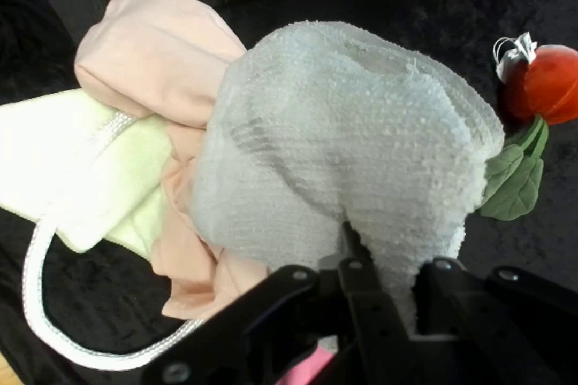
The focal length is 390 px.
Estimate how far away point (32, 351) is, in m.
0.34
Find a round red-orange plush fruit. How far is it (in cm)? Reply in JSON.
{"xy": [550, 89], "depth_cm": 37.0}
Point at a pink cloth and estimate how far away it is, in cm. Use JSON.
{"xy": [162, 46], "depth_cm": 30.3}
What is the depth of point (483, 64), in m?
0.41
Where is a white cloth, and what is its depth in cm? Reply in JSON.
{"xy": [355, 135], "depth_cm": 14.6}
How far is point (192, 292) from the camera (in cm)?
31.8
